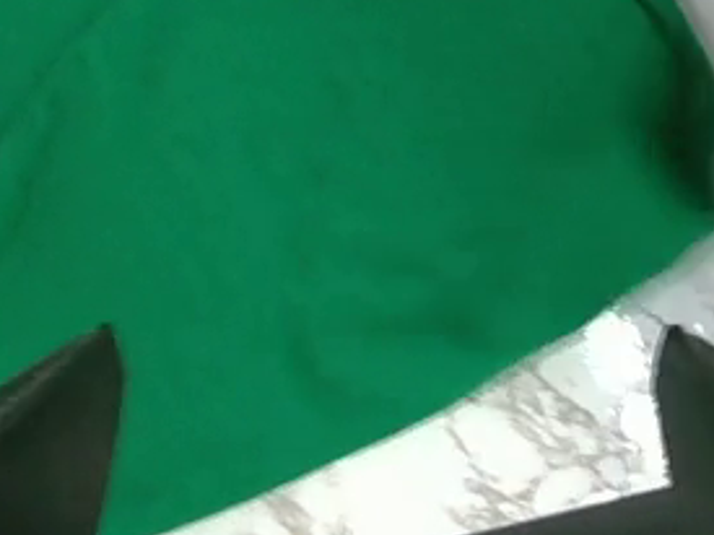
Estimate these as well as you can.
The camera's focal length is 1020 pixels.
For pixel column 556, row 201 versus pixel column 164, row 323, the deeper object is pixel column 164, row 323.
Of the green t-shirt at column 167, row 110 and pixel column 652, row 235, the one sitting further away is the green t-shirt at column 167, row 110.
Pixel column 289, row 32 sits 27.8 cm from the camera.
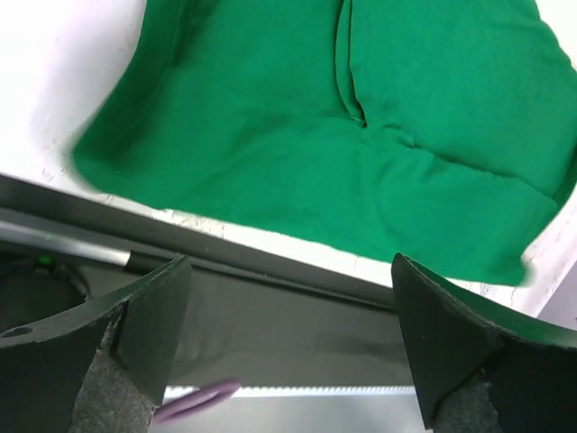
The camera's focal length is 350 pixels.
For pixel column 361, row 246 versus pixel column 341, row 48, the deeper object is pixel column 361, row 246.
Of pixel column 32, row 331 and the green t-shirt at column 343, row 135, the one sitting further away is the green t-shirt at column 343, row 135.
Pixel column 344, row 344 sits 42.0 cm from the camera.
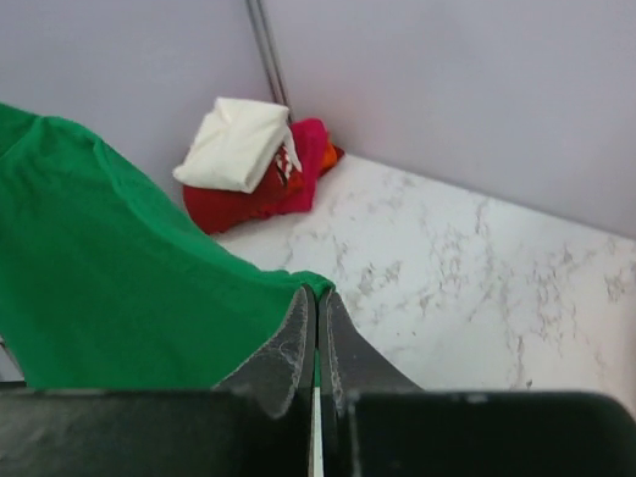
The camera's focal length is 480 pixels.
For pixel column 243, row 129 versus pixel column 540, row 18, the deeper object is pixel column 243, row 129.
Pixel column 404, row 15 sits 76.6 cm from the camera.
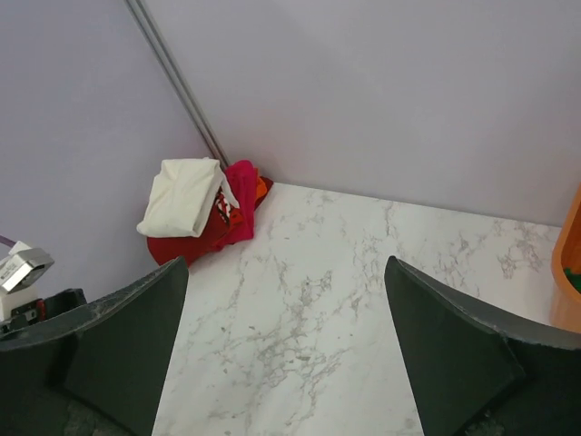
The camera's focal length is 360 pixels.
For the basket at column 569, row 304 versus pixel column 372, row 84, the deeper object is pixel column 372, row 84.
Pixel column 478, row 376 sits 7.7 cm from the camera.
